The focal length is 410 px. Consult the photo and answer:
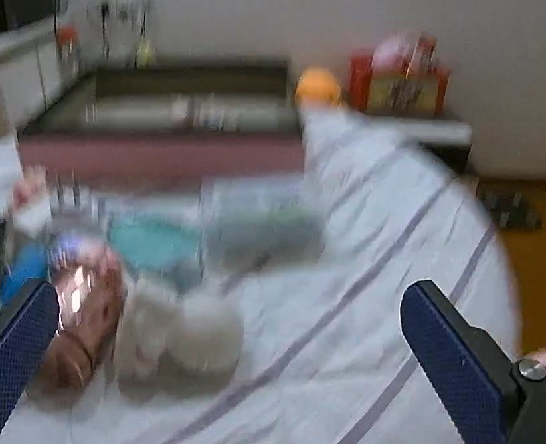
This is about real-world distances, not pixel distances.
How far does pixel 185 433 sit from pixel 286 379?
0.198ft

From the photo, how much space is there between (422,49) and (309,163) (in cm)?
120.5

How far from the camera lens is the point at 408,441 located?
17.3 centimetres

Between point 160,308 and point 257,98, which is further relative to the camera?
point 257,98

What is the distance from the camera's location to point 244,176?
0.356 metres

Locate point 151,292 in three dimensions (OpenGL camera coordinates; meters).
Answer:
(-0.060, -0.036, -0.199)

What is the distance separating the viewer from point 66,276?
0.685 feet

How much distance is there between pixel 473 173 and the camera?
1.262 m

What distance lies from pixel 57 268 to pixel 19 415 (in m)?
0.089

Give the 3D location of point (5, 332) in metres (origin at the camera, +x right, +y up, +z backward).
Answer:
(-0.059, -0.027, -0.076)

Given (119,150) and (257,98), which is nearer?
(119,150)

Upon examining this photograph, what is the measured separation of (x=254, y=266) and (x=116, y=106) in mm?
365

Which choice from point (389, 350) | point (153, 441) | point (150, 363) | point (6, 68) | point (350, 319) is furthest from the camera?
point (6, 68)

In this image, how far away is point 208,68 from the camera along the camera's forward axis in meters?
0.517

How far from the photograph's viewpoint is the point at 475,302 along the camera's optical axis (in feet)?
0.817

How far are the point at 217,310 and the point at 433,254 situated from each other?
0.169 meters

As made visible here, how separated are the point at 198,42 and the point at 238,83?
0.995 m

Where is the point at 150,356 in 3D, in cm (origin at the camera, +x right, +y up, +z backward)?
(-5.9, -6.8, -19.0)

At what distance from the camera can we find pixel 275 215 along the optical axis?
11.08 inches

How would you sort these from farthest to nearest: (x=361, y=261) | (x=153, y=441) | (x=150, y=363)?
1. (x=361, y=261)
2. (x=150, y=363)
3. (x=153, y=441)

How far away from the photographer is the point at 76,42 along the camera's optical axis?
4.153 ft

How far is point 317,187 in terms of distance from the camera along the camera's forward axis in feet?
1.197
